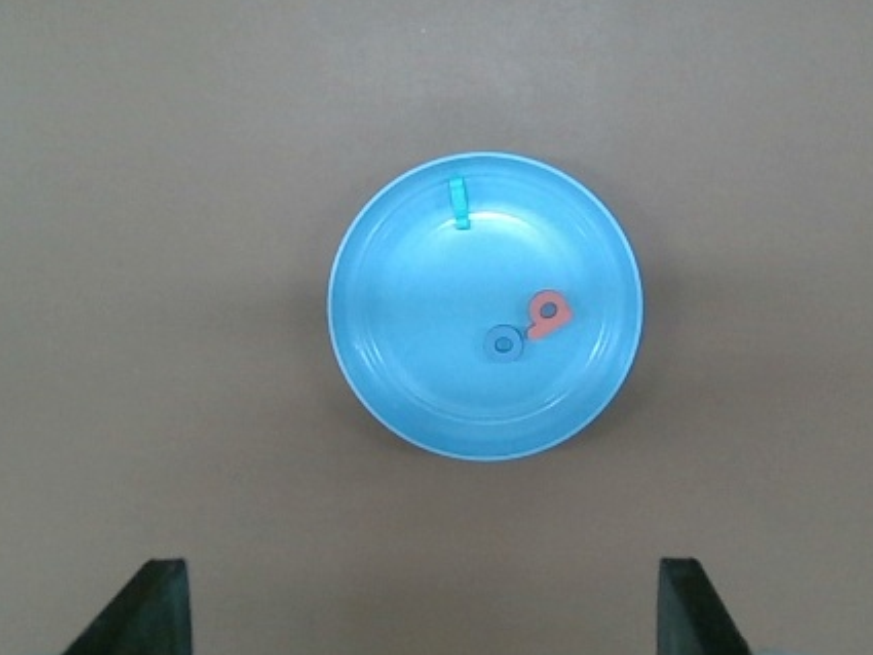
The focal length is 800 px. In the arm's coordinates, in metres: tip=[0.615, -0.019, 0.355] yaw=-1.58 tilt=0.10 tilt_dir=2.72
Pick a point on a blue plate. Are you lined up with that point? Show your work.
Blue plate: at (485, 296)
Going straight down, the gripper lands at: (482, 274)
Offset right in the picture ≈ 0.002 m
Offset up in the picture ≈ -0.015 m
Picture right, in the arm's axes = (cos(yaw), sin(yaw)) = (cos(-1.58), sin(-1.58)) = (-0.009, -1.000)
Picture up, in the arm's axes = (-sin(yaw), cos(yaw)) = (1.000, -0.009)
Move = offset right · picture right + offset up · picture up = 0.002 · (-0.009, -1.000) + (-0.015) · (1.000, -0.009) = (-0.015, -0.002) m
Goal = tip + move = (0.615, -0.019) + (-0.015, -0.002) = (0.600, -0.021) m
Length of the move = √((-0.015)² + (-0.002)²) = 0.015 m
Lined up (within 0.02 m)? 0.015 < 0.02, so yes
